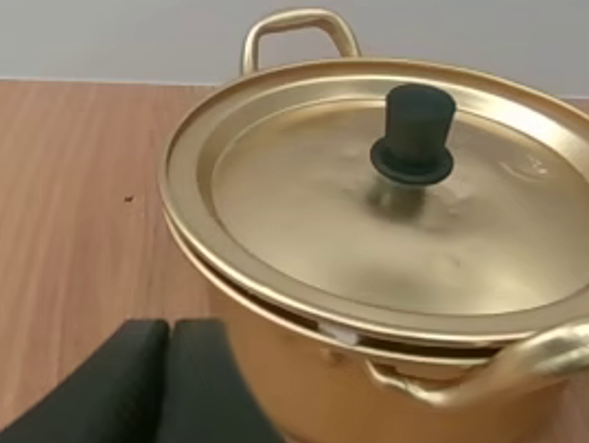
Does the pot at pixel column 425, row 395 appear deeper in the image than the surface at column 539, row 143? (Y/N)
N

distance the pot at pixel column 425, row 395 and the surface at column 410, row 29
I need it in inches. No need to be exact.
approx. 11 inches

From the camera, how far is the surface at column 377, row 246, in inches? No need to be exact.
approx. 10 inches

